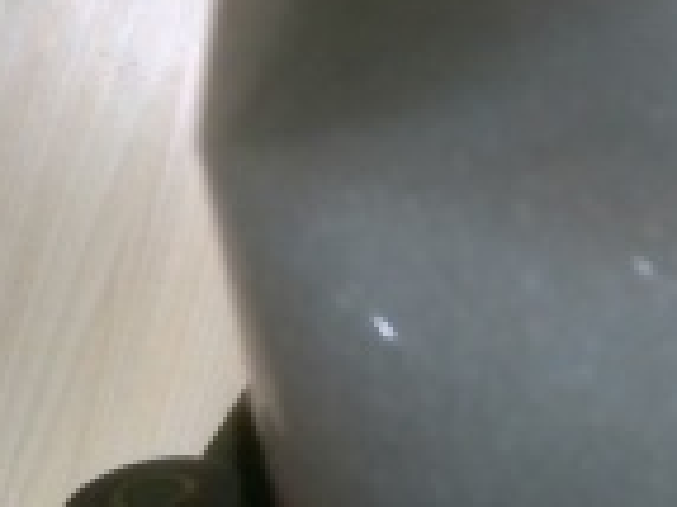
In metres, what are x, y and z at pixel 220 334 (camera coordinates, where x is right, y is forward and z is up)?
(-0.034, 0.329, -0.025)

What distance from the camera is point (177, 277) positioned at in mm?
300

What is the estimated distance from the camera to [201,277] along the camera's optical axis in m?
0.310

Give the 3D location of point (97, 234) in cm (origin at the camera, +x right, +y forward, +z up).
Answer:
(-5.5, 26.1, 0.5)

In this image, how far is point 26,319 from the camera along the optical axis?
0.247m

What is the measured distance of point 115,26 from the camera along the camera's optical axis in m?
0.244

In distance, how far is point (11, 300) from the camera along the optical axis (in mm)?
241

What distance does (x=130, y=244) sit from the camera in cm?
27.3

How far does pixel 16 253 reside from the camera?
0.779ft

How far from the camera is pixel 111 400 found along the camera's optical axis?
0.942ft

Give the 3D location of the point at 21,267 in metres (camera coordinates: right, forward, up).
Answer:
(-0.066, 0.241, -0.003)

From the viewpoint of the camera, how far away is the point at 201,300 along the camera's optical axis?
314 mm
